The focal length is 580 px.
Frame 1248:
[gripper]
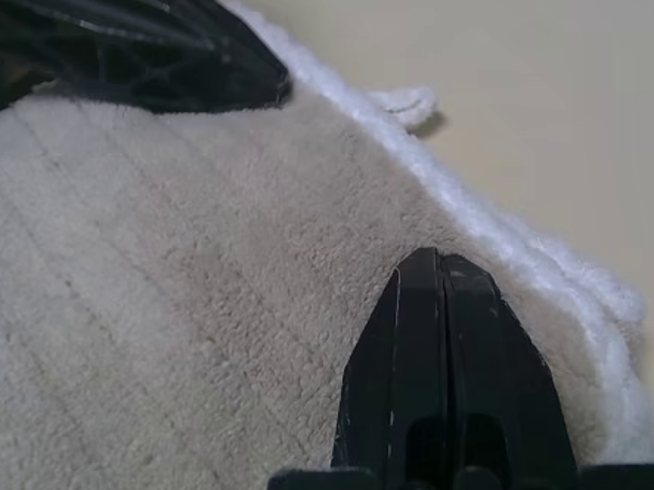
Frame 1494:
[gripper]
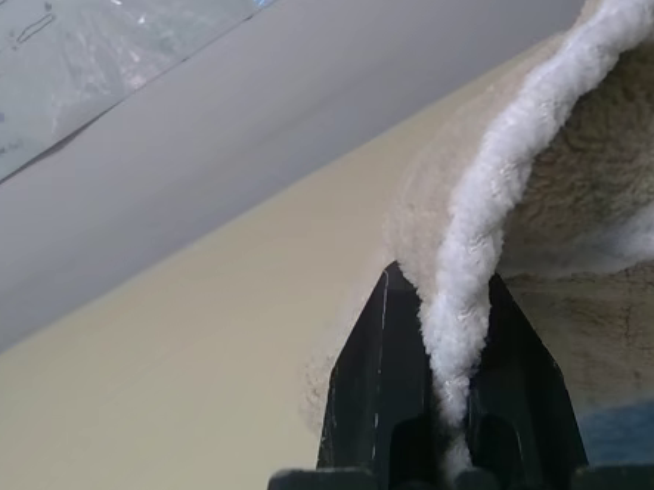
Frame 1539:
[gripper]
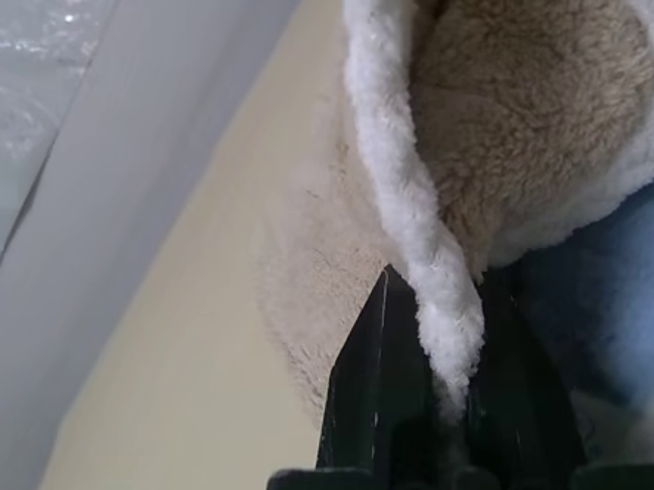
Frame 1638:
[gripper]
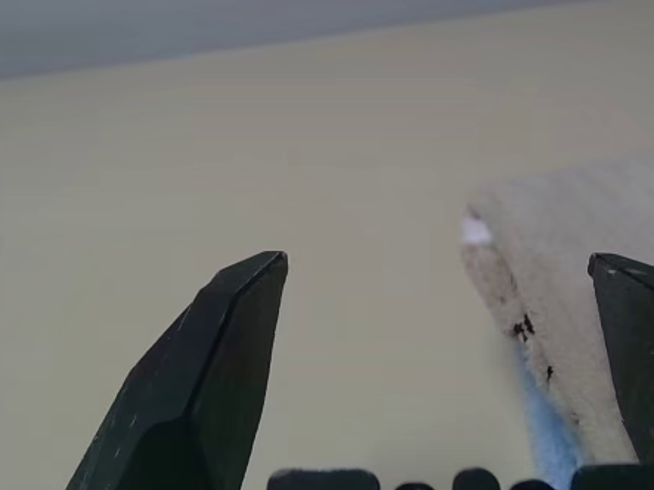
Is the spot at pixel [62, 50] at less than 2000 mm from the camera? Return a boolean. True
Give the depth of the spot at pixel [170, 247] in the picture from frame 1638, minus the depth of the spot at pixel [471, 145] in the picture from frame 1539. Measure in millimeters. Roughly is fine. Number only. 326
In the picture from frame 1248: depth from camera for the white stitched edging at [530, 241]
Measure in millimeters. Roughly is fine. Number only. 169
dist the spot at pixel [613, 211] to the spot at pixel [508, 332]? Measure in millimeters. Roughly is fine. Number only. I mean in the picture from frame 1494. 41
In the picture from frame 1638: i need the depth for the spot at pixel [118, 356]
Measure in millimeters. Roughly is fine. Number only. 320
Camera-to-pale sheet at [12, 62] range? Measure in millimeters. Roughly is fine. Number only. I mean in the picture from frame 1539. 877
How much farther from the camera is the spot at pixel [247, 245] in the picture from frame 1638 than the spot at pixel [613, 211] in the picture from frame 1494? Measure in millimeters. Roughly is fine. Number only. 297
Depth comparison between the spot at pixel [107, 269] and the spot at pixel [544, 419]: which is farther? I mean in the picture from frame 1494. spot at pixel [107, 269]
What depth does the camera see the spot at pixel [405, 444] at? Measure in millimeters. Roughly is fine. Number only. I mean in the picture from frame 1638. 233
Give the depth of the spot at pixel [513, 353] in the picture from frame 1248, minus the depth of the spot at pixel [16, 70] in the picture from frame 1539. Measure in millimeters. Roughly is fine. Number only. -773
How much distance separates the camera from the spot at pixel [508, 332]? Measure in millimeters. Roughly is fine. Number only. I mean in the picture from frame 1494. 93
